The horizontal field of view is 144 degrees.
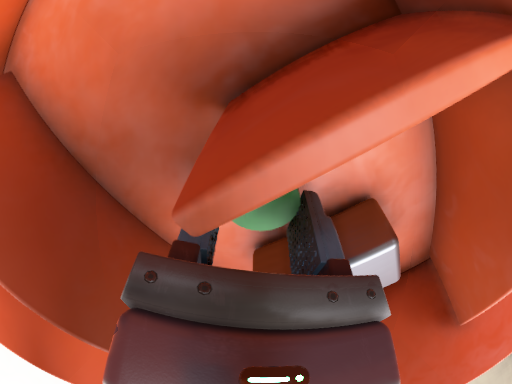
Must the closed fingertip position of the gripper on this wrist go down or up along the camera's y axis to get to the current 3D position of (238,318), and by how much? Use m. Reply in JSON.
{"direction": "down", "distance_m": 0.027}

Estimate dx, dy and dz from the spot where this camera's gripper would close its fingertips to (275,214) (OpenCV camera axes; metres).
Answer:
(0.010, 0.005, -0.004)

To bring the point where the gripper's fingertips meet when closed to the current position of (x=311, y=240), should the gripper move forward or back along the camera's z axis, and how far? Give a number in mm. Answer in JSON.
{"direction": "back", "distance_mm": 37}

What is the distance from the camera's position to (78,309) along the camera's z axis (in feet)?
0.267

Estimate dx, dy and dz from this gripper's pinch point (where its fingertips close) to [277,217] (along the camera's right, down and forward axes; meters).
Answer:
(0.012, 0.007, -0.002)

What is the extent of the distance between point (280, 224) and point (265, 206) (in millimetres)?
19

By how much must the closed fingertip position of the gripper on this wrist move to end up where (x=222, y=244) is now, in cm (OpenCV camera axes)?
(-3.3, 4.0, 5.4)

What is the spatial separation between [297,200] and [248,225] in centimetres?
3.7

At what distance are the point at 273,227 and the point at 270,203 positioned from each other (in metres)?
0.021

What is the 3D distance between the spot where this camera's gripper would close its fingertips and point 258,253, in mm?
64

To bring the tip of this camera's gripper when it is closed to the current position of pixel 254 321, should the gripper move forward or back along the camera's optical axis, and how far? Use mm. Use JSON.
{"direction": "back", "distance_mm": 80}

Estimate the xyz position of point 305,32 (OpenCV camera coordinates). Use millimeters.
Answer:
(26, -83, 81)

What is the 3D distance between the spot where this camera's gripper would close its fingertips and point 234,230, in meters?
0.051

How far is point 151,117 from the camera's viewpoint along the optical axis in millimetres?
110

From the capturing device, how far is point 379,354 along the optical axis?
4.3cm

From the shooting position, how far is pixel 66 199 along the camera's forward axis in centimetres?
10.7

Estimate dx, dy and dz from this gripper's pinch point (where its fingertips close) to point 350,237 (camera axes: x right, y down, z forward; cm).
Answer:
(6.6, 2.3, 0.1)

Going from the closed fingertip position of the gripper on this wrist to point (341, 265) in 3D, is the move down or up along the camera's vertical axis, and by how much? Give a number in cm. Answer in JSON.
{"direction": "down", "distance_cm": 2.2}

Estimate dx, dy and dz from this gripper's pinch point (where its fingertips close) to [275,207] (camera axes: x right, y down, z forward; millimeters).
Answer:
(10, 0, -7)

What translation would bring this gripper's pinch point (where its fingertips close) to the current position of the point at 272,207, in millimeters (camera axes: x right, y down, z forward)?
(8, 0, -7)
